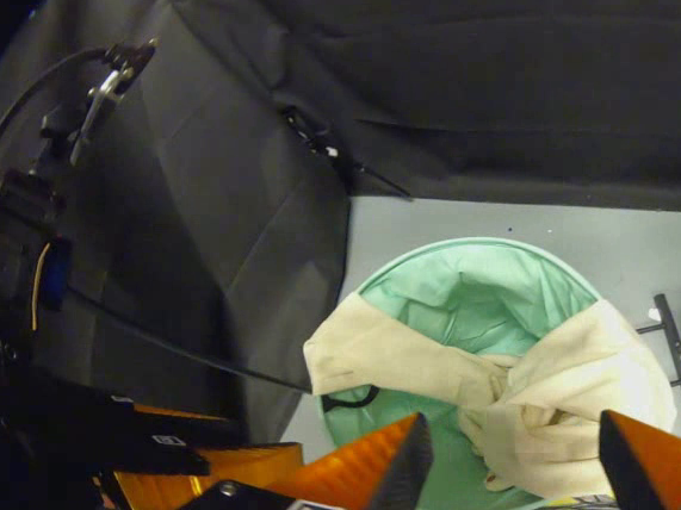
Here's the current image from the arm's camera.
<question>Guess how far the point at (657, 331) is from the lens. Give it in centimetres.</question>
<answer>about 67.7 cm</answer>
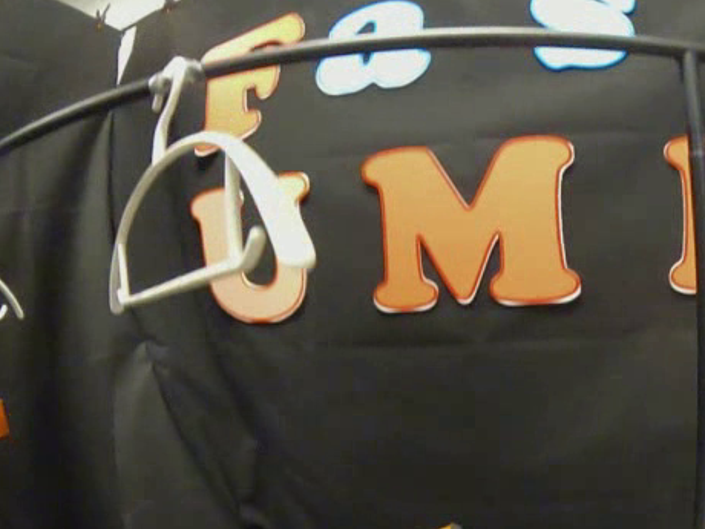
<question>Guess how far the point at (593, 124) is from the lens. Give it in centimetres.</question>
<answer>about 73.3 cm</answer>
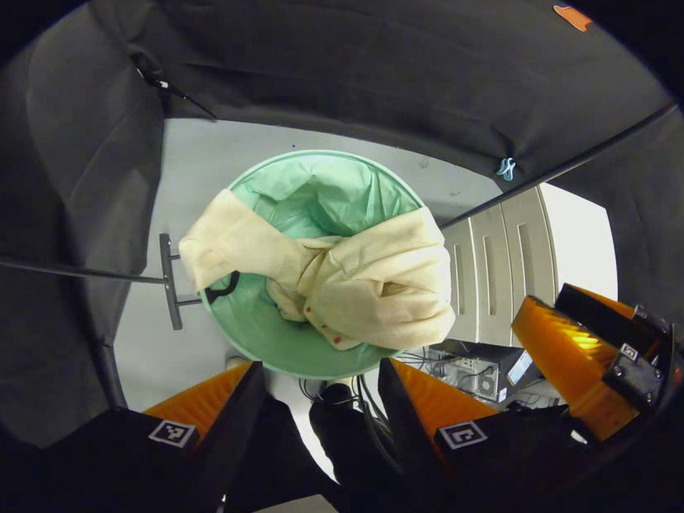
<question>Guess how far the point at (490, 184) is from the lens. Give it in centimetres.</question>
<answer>about 107.8 cm</answer>
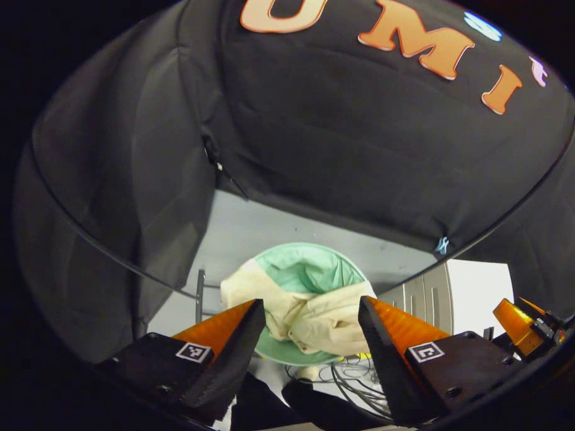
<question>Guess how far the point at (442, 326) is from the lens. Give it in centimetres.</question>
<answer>about 35.5 cm</answer>
